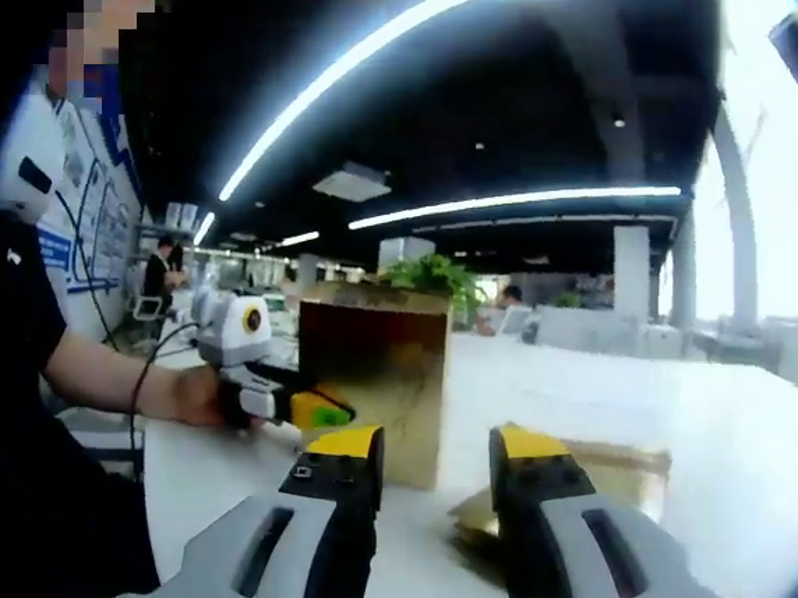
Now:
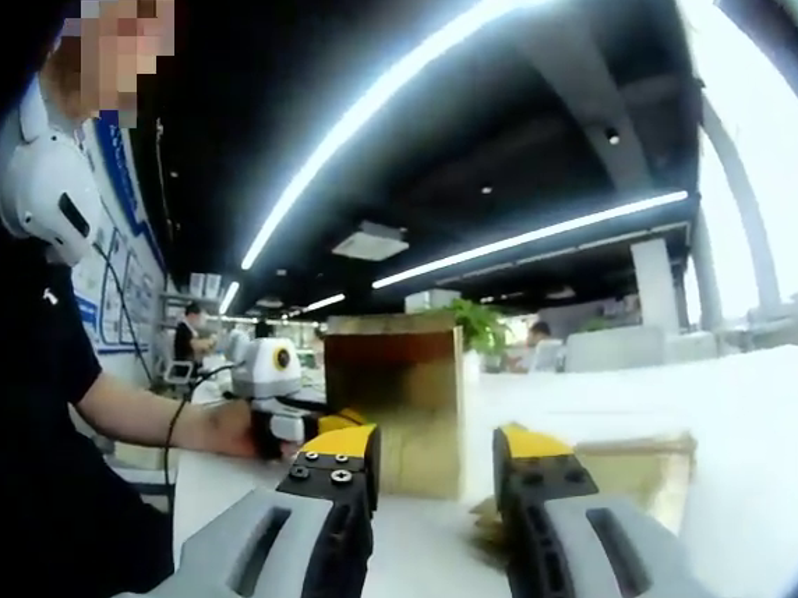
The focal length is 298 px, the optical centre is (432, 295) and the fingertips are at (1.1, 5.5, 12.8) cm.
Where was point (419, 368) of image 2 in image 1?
[404, 349]
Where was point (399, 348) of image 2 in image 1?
[385, 325]
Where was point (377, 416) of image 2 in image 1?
[353, 394]
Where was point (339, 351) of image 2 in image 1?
[317, 322]
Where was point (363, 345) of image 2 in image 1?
[345, 317]
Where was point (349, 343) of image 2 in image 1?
[329, 314]
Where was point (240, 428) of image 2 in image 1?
[206, 398]
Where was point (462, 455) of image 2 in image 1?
[443, 444]
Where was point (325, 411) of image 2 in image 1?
[298, 386]
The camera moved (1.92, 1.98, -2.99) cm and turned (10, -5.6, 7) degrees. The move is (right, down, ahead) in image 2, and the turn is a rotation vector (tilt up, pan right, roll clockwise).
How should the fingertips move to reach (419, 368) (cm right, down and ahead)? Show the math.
In image 1: (404, 349)
Lens distortion: small
With the camera's turn undone = (404, 349) rotated by (-10, 5.6, -7) degrees = (443, 406)
Shift in y = 406 − 368 = 38 px
Pixels from centre = 406 − 295 = 111 px
Depth = (focal length × move down − pixels from centre × move ahead) ÷ shift = (298 × 1.98 − 111 × (-2.99)) ÷ 38 = (590.04 − (-331.89)) ÷ 38 = 921.93 ÷ 38 = 24.3 cm
Right of the camera ≈ -1.1 cm
Down from the camera ≈ 6.1 cm
Offset = (right, down, depth) − fingertips = (-1.1, 6.1, 24.3) − (1.1, 5.5, 12.8) = (-2.2, 0.6, 11.5) cm
If I closed now, would that point be between the fingertips? no
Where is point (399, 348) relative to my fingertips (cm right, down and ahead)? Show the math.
In image 1: (385, 325)
Lens distortion: small
With the camera's turn undone = (385, 325) rotated by (-10, 5.6, -7) degrees = (421, 382)
Shift in y = 382 − 348 = 34 px
Pixels from centre = 382 − 295 = 87 px
Depth = (focal length × move down − pixels from centre × move ahead) ÷ shift = (298 × 1.98 − 87 × (-2.99)) ÷ 34 = (590.04 − (-260.13)) ÷ 34 = 850.17 ÷ 34 = 25.0 cm
Right of the camera ≈ -2.8 cm
Down from the camera ≈ 4.6 cm
Offset = (right, down, depth) − fingertips = (-2.8, 4.6, 25.0) − (1.1, 5.5, 12.8) = (-3.9, -0.9, 12.2) cm
If I closed now, would that point be between the fingertips? no
